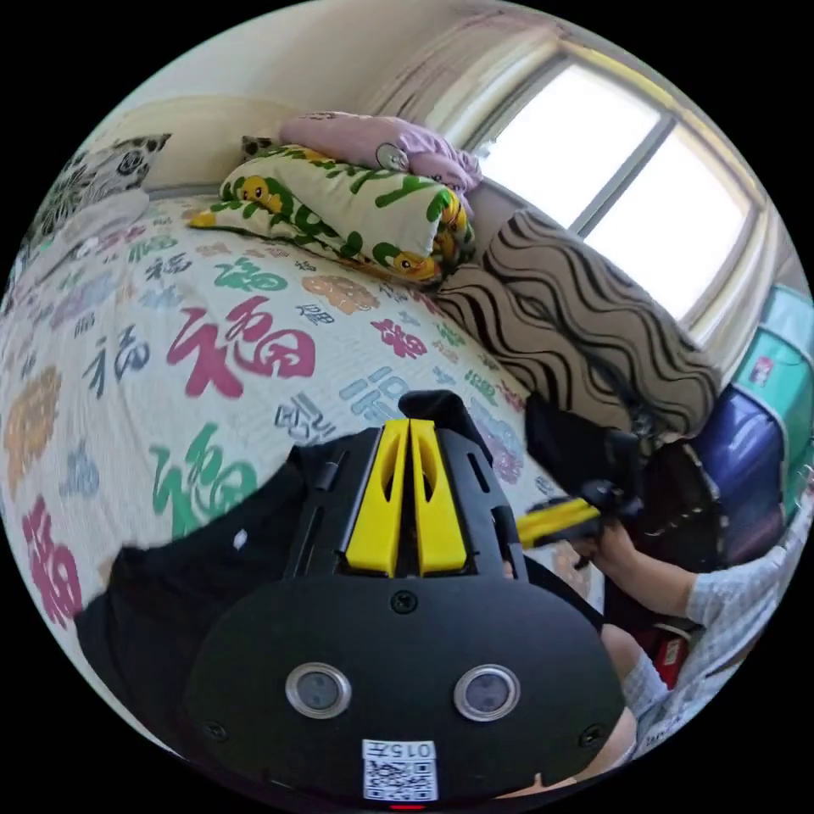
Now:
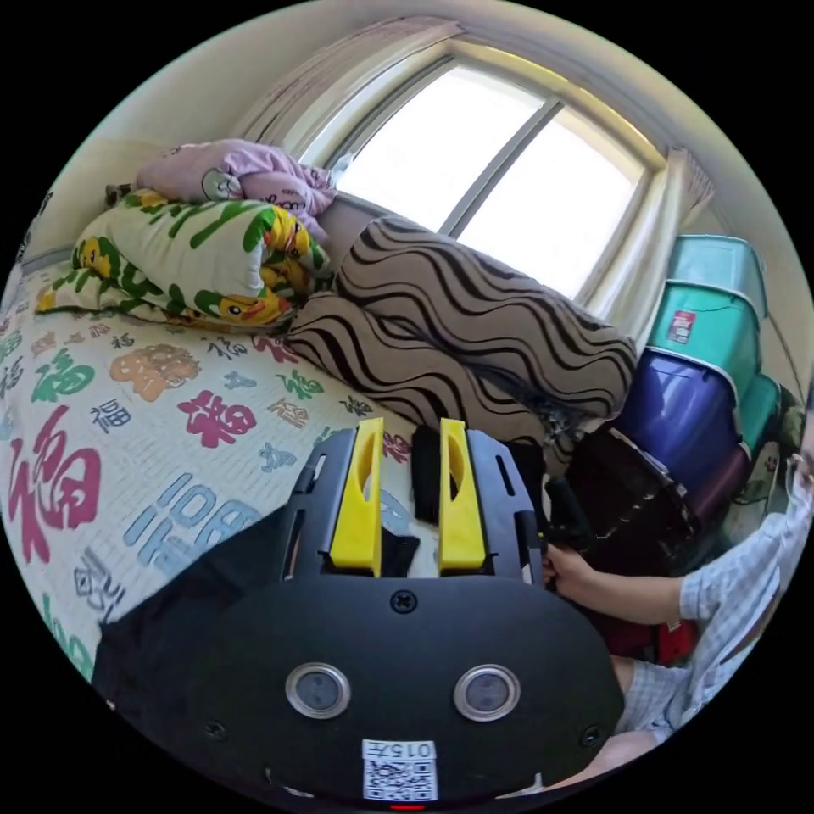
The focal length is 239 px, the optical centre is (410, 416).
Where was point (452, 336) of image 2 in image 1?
[575, 325]
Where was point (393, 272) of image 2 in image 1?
[534, 260]
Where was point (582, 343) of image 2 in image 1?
[678, 360]
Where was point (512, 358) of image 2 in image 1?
[620, 356]
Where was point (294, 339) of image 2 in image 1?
[443, 298]
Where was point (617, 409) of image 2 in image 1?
[695, 429]
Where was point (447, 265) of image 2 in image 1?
[580, 264]
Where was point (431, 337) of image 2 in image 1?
[557, 321]
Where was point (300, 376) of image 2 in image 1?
[448, 328]
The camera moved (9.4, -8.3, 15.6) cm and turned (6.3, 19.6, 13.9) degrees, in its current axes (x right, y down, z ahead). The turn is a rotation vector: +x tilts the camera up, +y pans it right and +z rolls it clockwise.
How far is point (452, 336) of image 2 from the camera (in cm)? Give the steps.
In image 1: (575, 325)
Lens distortion: too large to triangulate
Depth: about 64.0 cm
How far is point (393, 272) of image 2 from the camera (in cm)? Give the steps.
In image 1: (534, 260)
Lens distortion: too large to triangulate
Depth: about 60.7 cm
